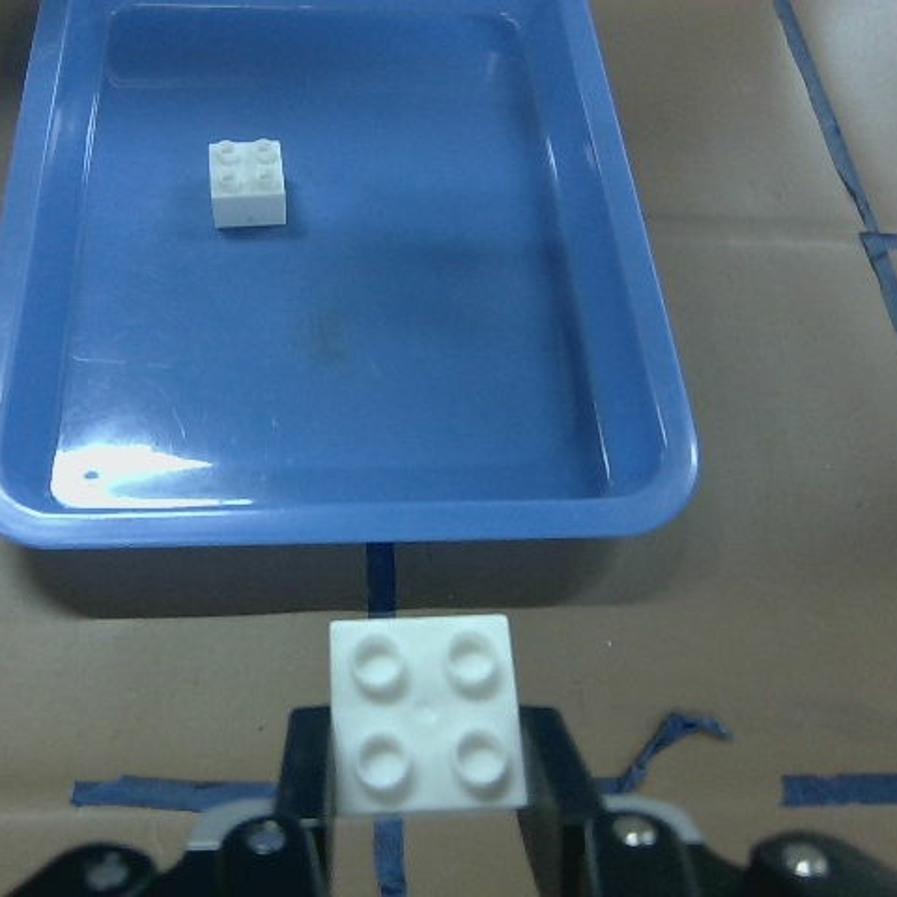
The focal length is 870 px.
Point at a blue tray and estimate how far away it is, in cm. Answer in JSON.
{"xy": [438, 355], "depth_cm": 36.5}
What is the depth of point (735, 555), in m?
0.332
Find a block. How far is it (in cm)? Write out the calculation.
Position in the image: (425, 705)
Endpoints: (423, 619), (431, 810)
Size in pixels = √((431 - 423)² + (810 - 619)²) = 191 px
True size ≈ 3.1 cm
Distance from the camera = focal length · true size / size in pixels = 870 · 3.1 / 191 = 14.1 cm
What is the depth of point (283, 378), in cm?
35.6
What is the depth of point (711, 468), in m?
0.349
